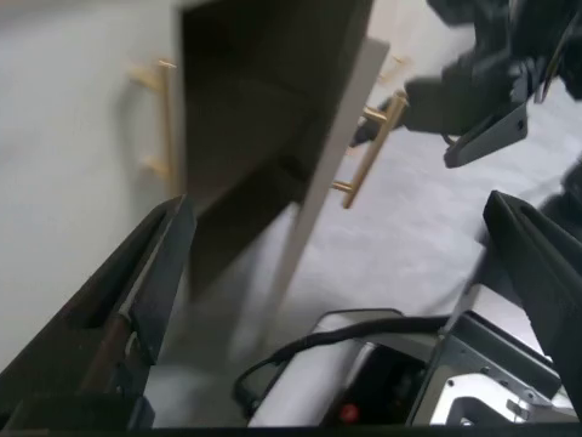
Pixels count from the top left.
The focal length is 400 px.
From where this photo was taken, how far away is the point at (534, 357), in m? 0.437
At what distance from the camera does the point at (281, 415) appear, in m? 0.580
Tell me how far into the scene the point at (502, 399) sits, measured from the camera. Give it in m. 0.442
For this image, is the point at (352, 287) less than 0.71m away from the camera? Nope.
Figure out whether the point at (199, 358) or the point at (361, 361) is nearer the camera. point at (361, 361)
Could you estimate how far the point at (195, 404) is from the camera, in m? 0.751
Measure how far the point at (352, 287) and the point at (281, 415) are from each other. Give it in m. 0.447
